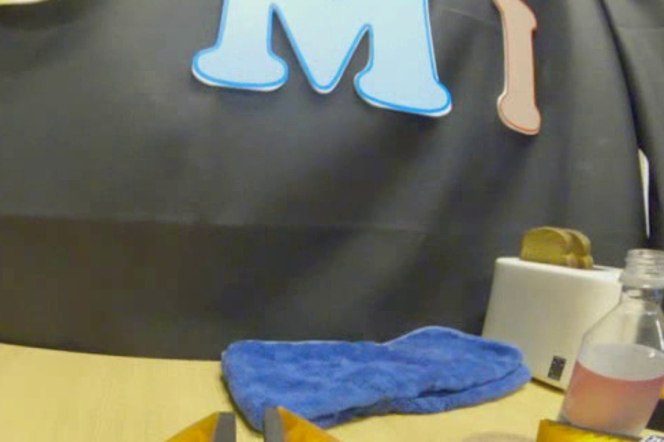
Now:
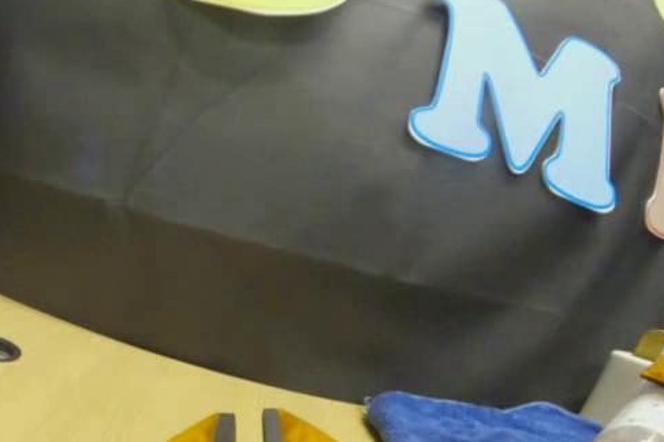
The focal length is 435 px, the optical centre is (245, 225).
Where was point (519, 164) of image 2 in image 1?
[325, 83]
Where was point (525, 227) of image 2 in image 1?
[348, 145]
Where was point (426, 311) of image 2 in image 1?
[258, 253]
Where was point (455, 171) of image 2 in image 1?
[254, 104]
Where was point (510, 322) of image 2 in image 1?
[360, 248]
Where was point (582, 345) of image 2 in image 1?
[464, 258]
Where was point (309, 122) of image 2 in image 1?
[88, 90]
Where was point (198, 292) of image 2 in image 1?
[25, 277]
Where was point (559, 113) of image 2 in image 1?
[365, 27]
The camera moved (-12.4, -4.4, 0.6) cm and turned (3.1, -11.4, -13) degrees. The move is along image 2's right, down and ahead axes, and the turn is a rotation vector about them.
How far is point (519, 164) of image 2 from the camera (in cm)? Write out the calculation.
Match in image 1: (325, 83)
Lens distortion: too large to triangulate
Depth ≈ 50.9 cm
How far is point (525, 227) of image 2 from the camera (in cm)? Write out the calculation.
Match in image 1: (348, 145)
Lens distortion: too large to triangulate
Depth ≈ 51.0 cm
